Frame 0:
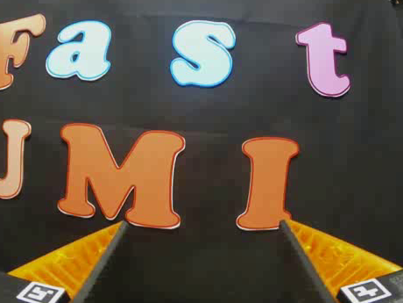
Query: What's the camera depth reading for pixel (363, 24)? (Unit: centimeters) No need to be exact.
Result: Approx. 79 cm
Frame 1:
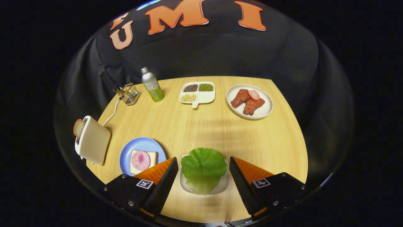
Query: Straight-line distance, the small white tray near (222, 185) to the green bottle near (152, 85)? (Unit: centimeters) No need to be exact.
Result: Approx. 49 cm
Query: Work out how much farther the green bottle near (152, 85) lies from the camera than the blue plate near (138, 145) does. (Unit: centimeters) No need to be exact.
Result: Approx. 8 cm
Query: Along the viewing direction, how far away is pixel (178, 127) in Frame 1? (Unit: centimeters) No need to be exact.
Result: Approx. 37 cm
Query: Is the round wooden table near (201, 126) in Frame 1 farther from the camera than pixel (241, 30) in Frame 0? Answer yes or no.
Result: No
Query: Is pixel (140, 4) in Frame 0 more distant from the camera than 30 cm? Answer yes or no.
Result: Yes
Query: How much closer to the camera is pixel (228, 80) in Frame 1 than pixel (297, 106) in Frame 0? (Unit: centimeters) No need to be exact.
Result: 24 cm
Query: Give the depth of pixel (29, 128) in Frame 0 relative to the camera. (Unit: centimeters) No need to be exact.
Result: Approx. 77 cm
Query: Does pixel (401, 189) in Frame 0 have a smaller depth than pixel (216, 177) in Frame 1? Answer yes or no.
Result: No
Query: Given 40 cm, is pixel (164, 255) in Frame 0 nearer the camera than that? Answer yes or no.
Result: No
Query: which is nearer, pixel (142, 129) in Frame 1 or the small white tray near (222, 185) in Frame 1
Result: The small white tray near (222, 185) in Frame 1
